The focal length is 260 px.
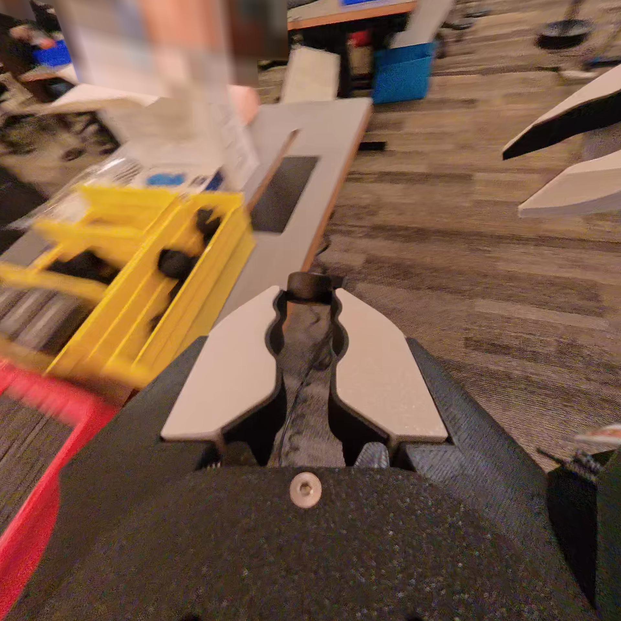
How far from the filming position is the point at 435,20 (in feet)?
6.833

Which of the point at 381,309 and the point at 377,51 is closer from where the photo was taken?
the point at 381,309

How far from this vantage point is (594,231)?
4.105 feet

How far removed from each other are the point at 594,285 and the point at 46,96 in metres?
4.603

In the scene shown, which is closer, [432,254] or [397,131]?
[432,254]

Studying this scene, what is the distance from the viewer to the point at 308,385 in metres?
1.102

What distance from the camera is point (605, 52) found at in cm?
200.6

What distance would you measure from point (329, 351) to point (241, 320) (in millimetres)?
1081

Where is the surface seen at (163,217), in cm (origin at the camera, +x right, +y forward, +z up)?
(-23.1, 41.0, 14.7)

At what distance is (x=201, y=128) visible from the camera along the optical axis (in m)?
0.501

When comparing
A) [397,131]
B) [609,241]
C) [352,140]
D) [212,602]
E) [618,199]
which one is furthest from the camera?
[397,131]

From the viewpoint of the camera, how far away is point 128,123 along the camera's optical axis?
537 mm

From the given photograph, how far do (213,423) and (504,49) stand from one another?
3.696 meters

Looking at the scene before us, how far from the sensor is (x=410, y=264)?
135.2 cm

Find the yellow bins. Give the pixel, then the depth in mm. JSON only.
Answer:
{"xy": [151, 268], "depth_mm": 376}

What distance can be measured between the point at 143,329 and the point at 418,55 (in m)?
3.014

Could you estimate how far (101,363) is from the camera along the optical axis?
0.337m

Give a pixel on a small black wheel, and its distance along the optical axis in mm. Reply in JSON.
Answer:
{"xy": [308, 284], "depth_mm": 128}

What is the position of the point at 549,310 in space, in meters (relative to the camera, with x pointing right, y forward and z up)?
(1.010, 1.101, -0.001)
